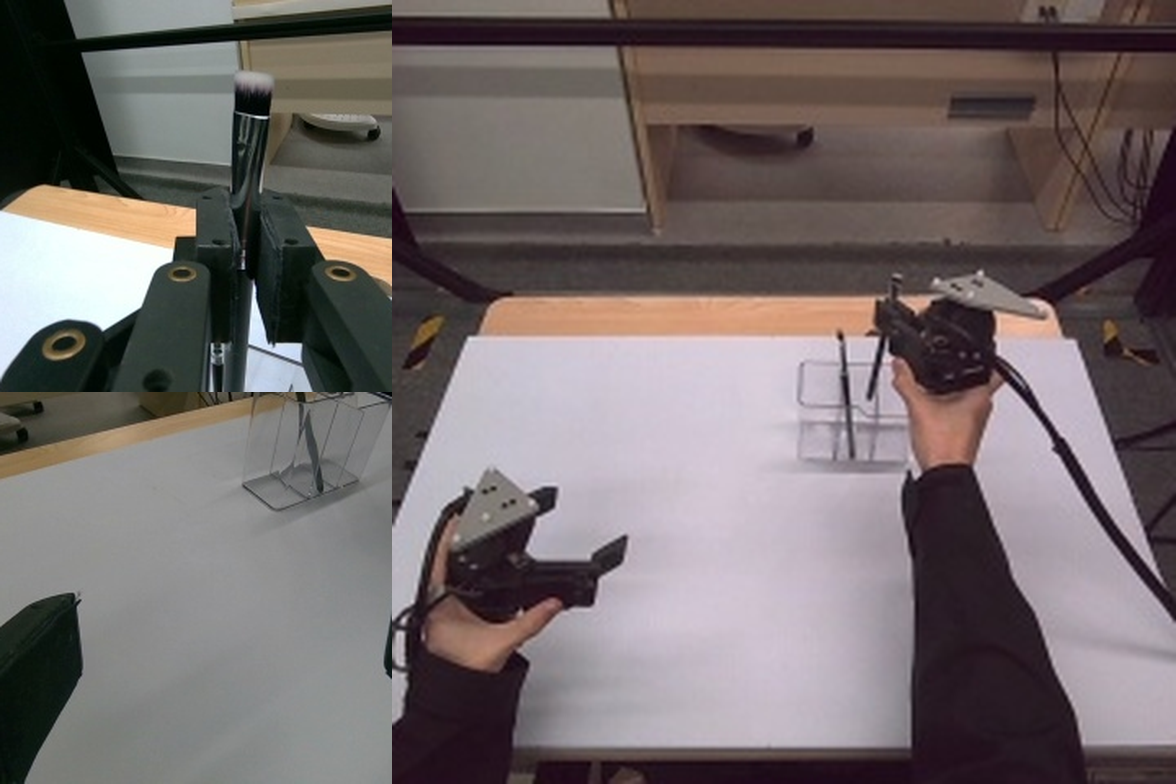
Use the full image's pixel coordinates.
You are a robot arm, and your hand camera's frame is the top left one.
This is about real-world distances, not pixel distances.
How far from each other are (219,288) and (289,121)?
6.386 feet

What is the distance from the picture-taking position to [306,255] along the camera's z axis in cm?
7.7

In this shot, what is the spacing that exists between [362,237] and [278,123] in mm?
1429

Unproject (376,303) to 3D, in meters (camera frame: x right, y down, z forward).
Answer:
(0.032, 0.019, 0.061)

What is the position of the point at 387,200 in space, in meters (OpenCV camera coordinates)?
(0.731, 0.016, 1.320)

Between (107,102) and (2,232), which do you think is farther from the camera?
(107,102)

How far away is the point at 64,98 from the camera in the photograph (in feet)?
4.83

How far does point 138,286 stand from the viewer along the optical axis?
0.36m

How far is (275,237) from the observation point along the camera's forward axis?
8.2 centimetres

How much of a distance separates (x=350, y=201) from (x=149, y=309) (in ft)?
4.69

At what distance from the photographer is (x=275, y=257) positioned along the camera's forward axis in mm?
79

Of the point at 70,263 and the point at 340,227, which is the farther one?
the point at 340,227

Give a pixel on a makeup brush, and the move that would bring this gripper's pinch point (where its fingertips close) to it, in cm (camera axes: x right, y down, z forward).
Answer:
(248, 156), offset (0.1, -1.7, -2.2)

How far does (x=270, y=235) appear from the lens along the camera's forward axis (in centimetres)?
8.4

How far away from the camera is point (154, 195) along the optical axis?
1647mm

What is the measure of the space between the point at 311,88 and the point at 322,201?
17.11 inches

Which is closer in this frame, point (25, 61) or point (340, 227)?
point (340, 227)

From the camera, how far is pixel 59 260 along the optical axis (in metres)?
0.42
